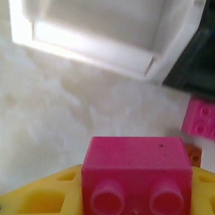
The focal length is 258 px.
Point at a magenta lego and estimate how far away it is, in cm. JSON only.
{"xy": [136, 170], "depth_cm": 7.0}
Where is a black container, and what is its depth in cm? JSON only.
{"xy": [204, 74], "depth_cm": 20.1}
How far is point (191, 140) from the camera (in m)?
0.249
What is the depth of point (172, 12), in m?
0.199
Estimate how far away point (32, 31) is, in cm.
18.6
